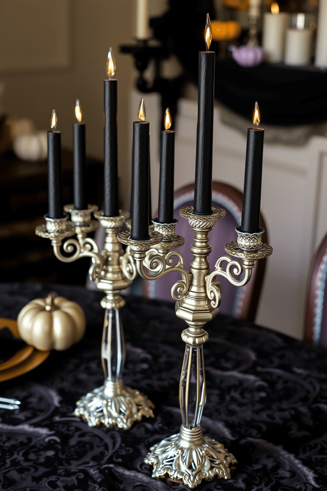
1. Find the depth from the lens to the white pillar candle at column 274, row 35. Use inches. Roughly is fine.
107 inches
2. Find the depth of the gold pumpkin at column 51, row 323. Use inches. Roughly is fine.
63 inches
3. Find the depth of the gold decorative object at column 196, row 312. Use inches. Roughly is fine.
50 inches
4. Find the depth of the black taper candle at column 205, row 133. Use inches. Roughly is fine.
47 inches
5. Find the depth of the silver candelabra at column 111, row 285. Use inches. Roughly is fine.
56 inches
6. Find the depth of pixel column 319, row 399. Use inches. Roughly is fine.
60 inches
